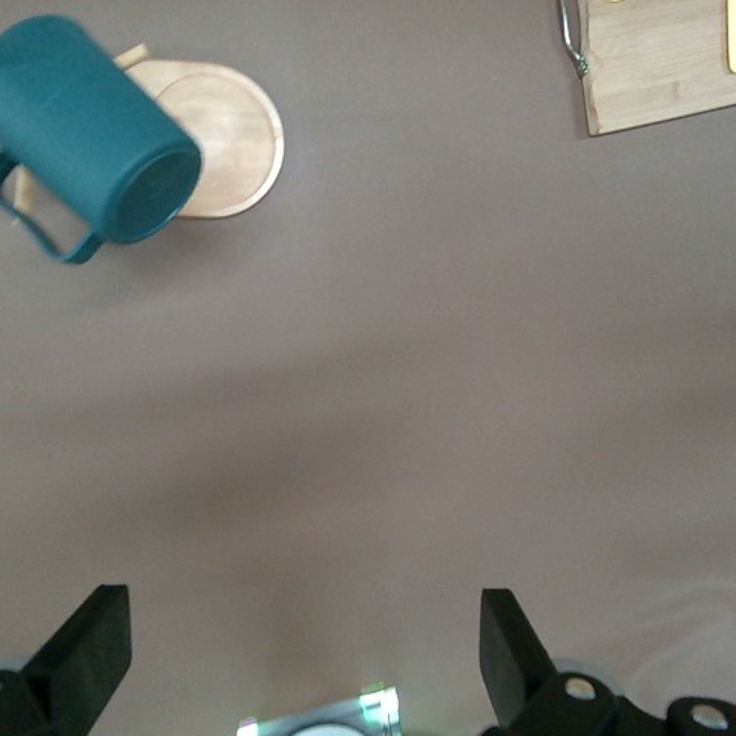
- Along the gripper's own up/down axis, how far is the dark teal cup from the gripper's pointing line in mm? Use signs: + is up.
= 181
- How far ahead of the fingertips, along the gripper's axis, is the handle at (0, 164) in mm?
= 188
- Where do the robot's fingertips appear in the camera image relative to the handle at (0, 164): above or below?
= below
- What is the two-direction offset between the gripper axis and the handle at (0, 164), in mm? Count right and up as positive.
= (-187, 167)
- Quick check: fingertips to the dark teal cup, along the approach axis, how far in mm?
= 151
